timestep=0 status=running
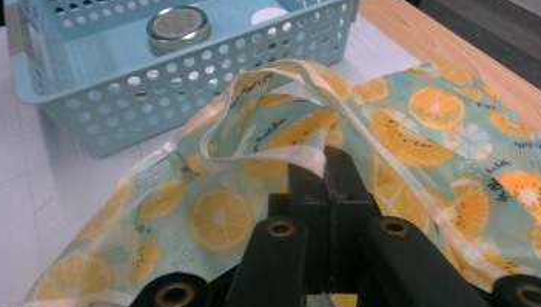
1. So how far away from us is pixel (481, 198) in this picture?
24.3 cm
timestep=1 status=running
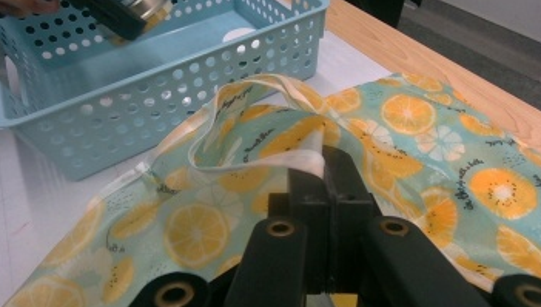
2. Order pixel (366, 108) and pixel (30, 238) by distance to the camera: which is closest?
pixel (30, 238)
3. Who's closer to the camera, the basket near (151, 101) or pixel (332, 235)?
pixel (332, 235)
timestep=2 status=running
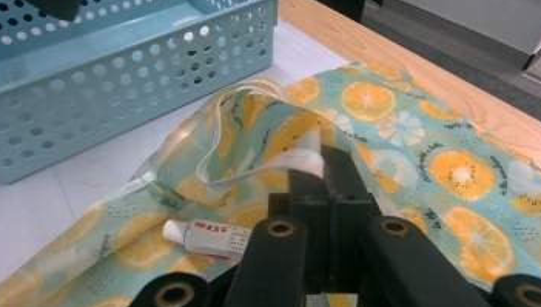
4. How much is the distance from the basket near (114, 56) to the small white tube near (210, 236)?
15.2 cm
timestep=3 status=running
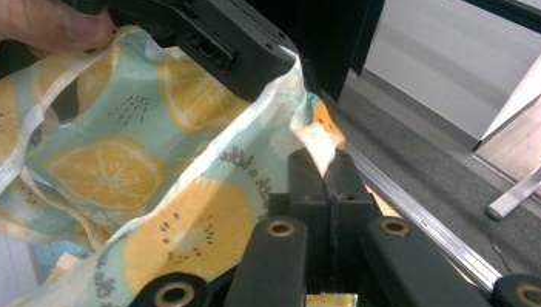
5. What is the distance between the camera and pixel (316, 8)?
139.5 cm
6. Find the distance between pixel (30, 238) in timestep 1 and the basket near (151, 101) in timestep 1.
14.4 cm
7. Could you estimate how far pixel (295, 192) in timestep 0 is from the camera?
8.5 cm
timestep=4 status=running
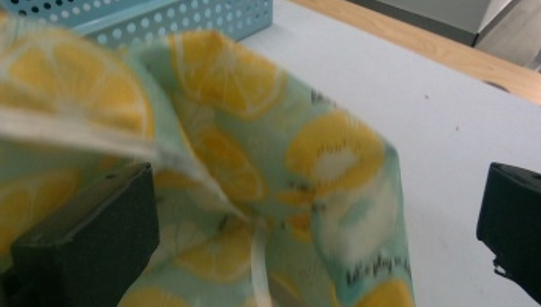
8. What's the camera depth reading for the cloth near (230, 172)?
17.9 cm
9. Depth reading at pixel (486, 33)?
160.6 cm
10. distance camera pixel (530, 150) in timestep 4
29.8 cm
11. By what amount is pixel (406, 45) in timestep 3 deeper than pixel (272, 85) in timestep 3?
159.0 cm
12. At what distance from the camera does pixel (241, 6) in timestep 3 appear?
13.0 cm
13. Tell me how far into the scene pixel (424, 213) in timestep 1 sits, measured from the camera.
25.1 cm
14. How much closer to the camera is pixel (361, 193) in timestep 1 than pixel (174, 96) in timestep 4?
8.0 cm
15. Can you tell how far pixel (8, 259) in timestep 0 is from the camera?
25.6 cm
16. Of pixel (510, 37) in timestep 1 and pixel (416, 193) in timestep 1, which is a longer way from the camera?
pixel (510, 37) in timestep 1
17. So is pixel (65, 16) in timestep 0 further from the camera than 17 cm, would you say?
yes
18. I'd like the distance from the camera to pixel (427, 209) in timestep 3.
134.5 cm
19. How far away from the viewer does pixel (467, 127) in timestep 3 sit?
159.2 cm
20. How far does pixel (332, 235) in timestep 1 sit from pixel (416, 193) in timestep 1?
20.7 cm
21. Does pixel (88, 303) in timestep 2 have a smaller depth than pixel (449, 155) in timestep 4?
yes
